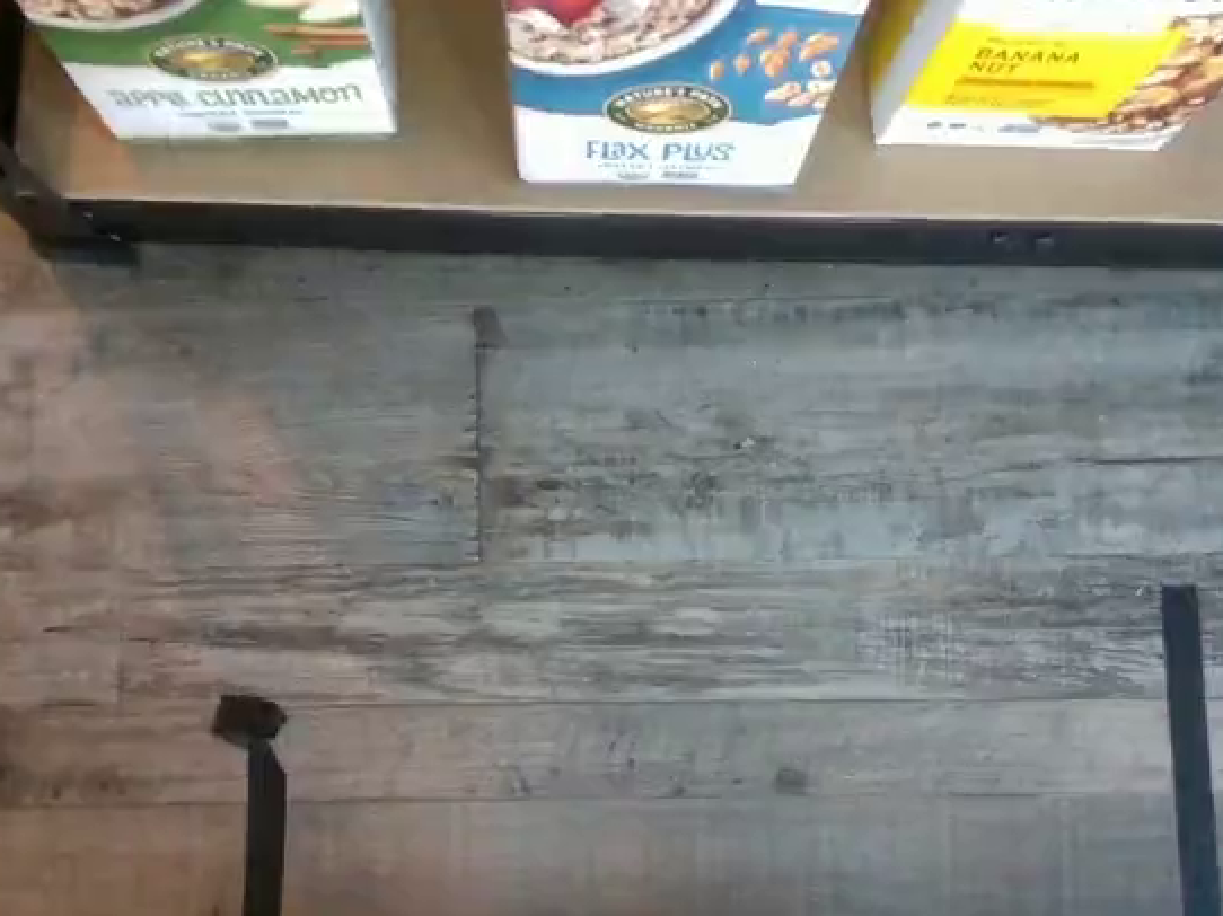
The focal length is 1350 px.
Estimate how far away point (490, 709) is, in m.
0.680
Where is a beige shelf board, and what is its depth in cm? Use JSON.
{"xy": [447, 159], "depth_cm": 61.8}
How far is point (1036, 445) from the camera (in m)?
0.691
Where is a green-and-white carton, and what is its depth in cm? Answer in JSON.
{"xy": [172, 68], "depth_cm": 54.2}
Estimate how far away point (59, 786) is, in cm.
67.8
